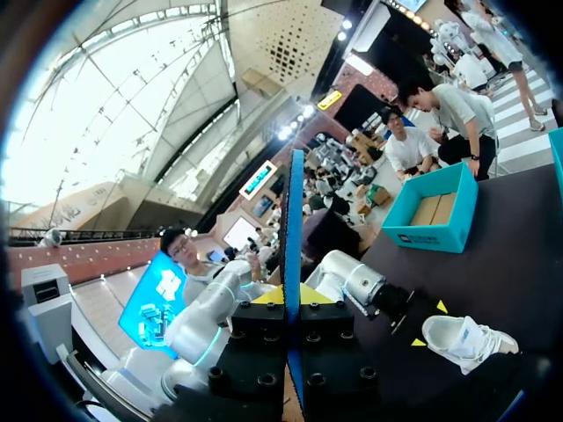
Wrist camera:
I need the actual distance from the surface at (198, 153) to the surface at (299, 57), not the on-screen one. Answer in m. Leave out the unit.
4.743
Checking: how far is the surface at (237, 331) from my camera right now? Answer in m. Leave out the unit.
0.070
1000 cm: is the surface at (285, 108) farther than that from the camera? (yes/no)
No.
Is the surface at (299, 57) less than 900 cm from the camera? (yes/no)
Yes.
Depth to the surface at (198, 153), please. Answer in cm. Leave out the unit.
556.1
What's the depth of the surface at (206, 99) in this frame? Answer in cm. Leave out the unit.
438.0
